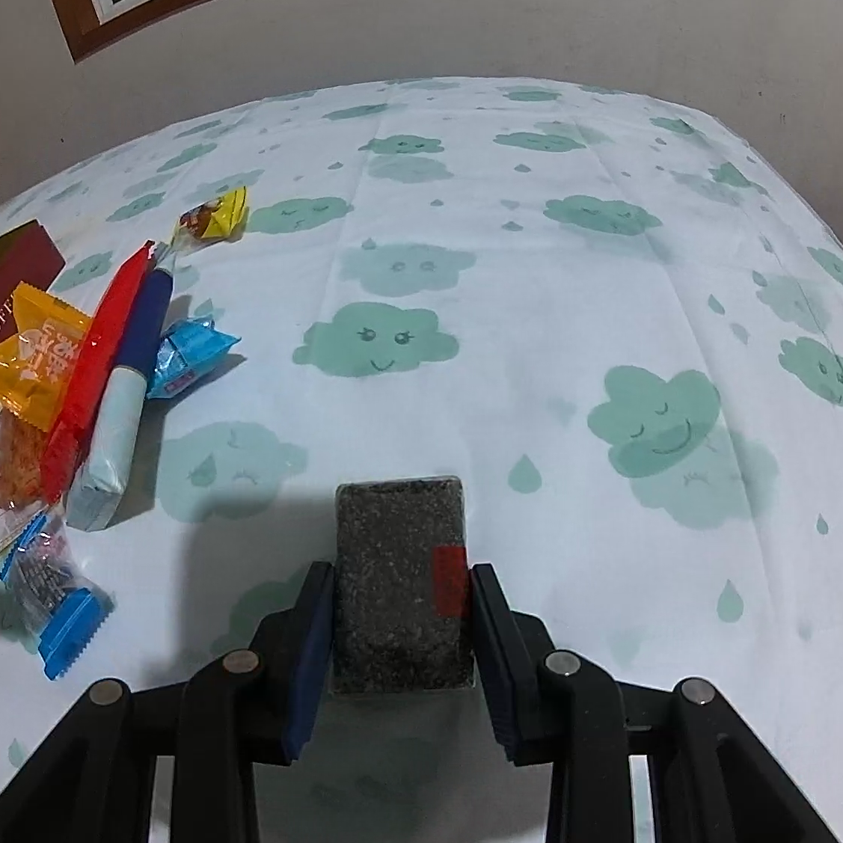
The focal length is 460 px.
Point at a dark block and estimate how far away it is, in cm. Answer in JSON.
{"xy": [402, 595], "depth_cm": 10.8}
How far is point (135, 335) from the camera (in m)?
0.16
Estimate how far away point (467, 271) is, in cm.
20.7
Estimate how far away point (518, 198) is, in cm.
24.2
